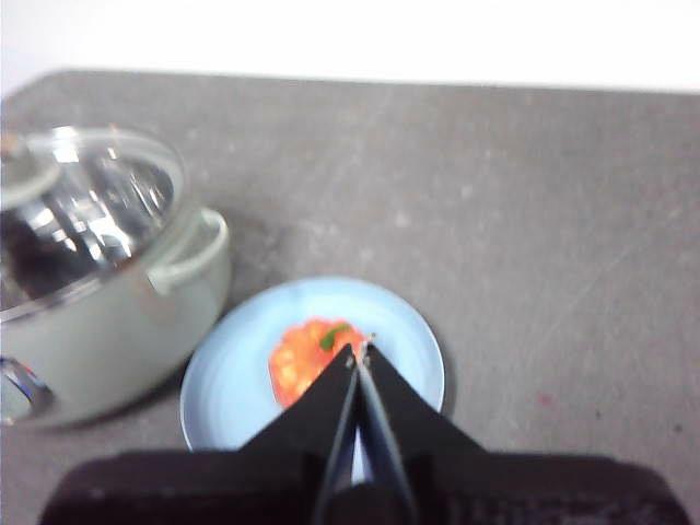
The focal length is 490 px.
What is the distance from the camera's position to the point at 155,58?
0.88 metres

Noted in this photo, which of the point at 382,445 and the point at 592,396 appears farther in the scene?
the point at 592,396

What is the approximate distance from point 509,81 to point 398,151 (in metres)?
0.23

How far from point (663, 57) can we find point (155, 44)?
0.78 m

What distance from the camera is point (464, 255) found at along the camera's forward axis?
0.49 m

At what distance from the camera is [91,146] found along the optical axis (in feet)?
1.47

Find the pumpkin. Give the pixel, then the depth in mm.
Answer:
[300,361], 347 mm

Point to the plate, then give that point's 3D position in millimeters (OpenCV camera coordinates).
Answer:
[230,393], at (-103, 106, 394)

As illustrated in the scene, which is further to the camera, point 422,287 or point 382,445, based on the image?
point 422,287

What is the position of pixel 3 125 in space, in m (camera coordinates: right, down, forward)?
(-0.565, -0.217, 0.785)

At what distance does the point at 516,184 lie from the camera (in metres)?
0.56

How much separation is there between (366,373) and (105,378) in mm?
301

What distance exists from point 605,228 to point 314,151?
14.09 inches

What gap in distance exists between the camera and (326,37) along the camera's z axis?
76.2 cm

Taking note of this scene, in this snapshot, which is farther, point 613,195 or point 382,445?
point 613,195

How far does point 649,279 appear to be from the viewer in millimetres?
442

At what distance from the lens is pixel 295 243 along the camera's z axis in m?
0.52

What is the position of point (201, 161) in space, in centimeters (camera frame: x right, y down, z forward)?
(-20.8, -13.2, 65.4)

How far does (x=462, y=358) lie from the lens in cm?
40.4
